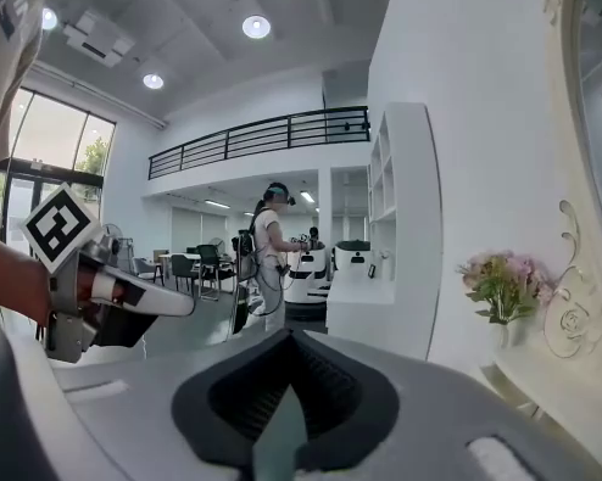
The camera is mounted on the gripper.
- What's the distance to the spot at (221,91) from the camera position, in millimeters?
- Somewhere near 3558 mm.
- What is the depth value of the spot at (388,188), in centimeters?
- I'd estimate 114.2 cm.
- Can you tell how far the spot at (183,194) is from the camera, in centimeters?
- 429.7 cm.
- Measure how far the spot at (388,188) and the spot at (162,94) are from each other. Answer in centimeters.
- About 573.1 cm, straight-line.
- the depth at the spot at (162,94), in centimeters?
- 323.5 cm.
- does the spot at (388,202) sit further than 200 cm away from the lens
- No
